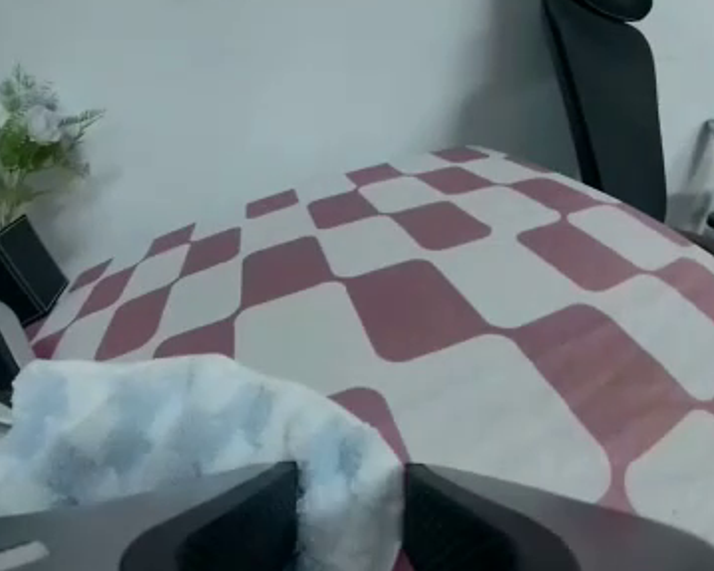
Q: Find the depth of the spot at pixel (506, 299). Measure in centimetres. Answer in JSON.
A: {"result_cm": 17.2}
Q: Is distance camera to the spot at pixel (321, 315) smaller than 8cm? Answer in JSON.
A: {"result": false}
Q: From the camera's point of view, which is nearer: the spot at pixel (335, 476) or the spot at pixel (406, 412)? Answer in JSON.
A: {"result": "spot at pixel (335, 476)"}
